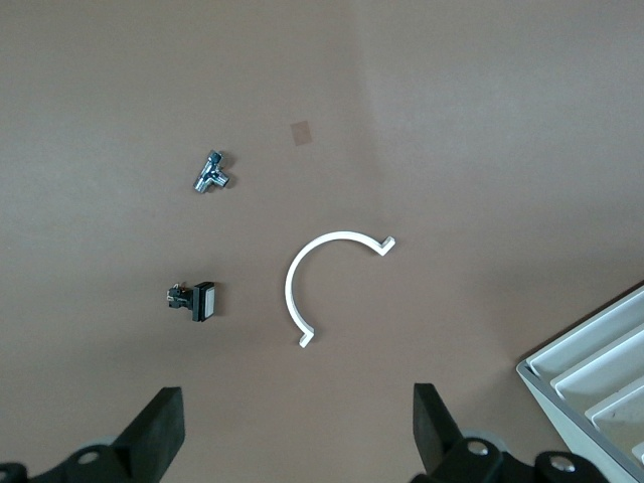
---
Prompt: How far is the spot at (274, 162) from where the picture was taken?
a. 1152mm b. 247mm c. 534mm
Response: c

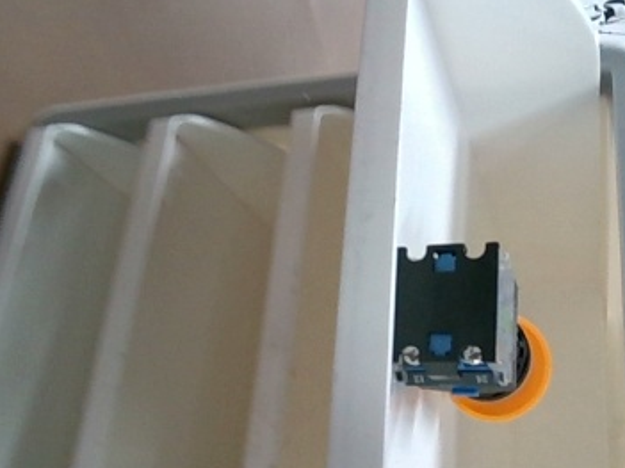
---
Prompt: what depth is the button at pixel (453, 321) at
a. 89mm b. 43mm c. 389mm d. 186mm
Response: d

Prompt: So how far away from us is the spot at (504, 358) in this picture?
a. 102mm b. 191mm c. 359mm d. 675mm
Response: b

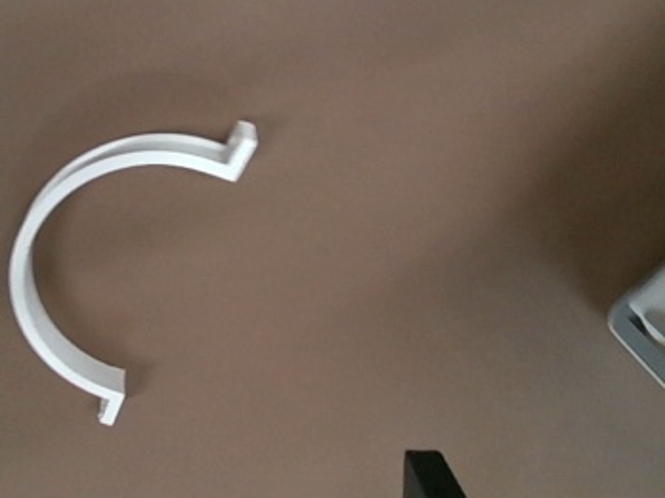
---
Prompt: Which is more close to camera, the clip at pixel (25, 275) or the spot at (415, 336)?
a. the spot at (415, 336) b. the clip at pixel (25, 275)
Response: b

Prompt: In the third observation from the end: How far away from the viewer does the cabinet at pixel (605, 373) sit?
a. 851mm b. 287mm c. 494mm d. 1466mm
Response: c

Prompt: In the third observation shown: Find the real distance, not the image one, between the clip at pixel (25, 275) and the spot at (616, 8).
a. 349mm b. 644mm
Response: a

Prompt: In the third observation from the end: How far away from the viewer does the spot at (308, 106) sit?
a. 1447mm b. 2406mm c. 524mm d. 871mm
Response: c

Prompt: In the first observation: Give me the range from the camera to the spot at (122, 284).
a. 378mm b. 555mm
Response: b

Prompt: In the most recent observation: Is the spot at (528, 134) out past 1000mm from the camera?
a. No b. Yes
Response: a

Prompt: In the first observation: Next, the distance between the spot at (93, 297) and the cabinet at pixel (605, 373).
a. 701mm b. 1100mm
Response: a

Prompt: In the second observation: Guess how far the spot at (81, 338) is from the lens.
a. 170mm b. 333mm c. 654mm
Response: b

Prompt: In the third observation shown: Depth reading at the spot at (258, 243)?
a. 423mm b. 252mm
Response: a

